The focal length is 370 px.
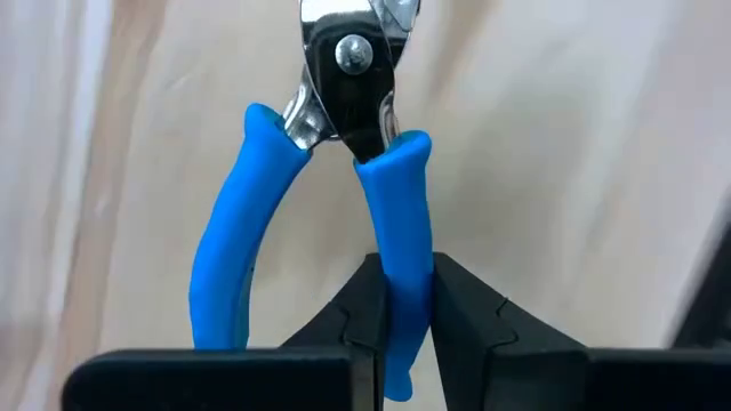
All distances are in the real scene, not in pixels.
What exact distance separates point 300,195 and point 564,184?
9.8cm

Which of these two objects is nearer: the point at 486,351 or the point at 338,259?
the point at 486,351

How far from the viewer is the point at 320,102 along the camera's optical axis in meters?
0.084

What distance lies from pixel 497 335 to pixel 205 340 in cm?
7.6

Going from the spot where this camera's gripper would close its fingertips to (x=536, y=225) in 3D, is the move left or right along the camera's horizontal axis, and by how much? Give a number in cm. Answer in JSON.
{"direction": "right", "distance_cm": 5.4}

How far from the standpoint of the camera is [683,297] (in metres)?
0.150

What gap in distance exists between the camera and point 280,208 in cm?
13.1

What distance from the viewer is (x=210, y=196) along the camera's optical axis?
0.128 meters

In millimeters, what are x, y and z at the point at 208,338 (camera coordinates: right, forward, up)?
(-42, 98, -35)

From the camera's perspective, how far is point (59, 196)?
4.86 inches

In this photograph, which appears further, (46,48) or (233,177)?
(46,48)

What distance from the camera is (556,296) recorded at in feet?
0.475

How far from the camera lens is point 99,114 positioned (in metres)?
0.120

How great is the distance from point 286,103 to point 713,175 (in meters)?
0.164

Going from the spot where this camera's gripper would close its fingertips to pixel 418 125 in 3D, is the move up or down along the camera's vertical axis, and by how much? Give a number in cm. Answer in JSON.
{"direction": "up", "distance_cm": 4.8}

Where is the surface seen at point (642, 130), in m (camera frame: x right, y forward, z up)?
(0.103, 0.136, 0.029)

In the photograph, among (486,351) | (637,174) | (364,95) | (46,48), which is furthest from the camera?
(637,174)

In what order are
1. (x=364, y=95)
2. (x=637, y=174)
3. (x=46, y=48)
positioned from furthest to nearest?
(x=637, y=174)
(x=46, y=48)
(x=364, y=95)

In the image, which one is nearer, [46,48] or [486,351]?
[486,351]

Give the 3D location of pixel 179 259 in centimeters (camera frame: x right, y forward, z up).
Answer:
(-6.7, 13.0, -1.8)

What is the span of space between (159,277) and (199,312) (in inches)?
1.84

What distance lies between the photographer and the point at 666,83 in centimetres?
13.4

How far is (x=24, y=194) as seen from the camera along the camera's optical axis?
0.401 feet

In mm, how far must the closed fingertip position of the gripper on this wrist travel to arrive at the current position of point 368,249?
28

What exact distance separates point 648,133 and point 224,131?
0.154 metres

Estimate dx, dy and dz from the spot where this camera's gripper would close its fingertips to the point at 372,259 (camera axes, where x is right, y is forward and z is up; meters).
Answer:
(-0.009, -0.012, 0.006)
